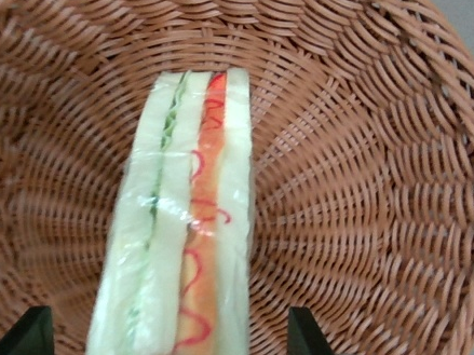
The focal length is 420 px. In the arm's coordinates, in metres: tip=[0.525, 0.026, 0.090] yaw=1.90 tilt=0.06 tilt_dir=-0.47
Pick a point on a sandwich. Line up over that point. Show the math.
Sandwich: at (179, 253)
Spot straight below the gripper: (173, 315)
Error right in the image ≈ 0.004 m
Error up in the image ≈ 0.031 m
Image right, in the arm's axes = (cos(yaw), sin(yaw)) = (cos(1.90), sin(1.90)) = (-0.323, 0.946)
Image up, in the arm's axes = (-sin(yaw), cos(yaw)) = (-0.946, -0.323)
Move = error right × image right + error up × image up = 0.004 × (-0.323, 0.946) + 0.031 × (-0.946, -0.323) = (-0.031, -0.006) m
New position = tip + move = (0.525, 0.026) + (-0.031, -0.006) = (0.494, 0.020) m
Length of the move = √((-0.031)² + (-0.006)²) = 0.032 m
Lined up to begin with (within 0.02 m)? 0.032 ≥ 0.02, so no
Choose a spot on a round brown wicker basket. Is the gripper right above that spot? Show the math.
Round brown wicker basket: at (375, 133)
Spot straight below the gripper: (173, 315)
Error right in the image ≈ 0.101 m
Error up in the image ≈ 0.064 m
Image right, in the arm's axes = (cos(yaw), sin(yaw)) = (cos(1.90), sin(1.90)) = (-0.323, 0.946)
Image up, in the arm's axes = (-sin(yaw), cos(yaw)) = (-0.946, -0.323)
Move = error right × image right + error up × image up = 0.101 × (-0.323, 0.946) + 0.064 × (-0.946, -0.323) = (-0.093, 0.075) m
New position = tip + move = (0.525, 0.026) + (-0.093, 0.075) = (0.432, 0.101) m
Length of the move = √((-0.093)² + 0.075²) = 0.119 m
Lined up (within 0.02 m)? 0.119 ≥ 0.02, so no
